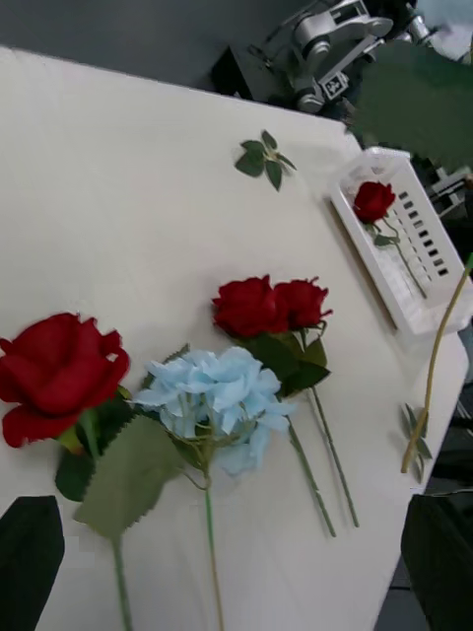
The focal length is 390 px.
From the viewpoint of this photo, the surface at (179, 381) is 29.2 cm away.
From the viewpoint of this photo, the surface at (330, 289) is 64.3 cm away.
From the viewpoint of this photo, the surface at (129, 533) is 29.4 cm away.
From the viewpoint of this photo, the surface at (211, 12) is 247.0 cm away.
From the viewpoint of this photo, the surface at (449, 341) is 96.4 cm away.
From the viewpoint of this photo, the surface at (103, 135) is 42.4 cm away.
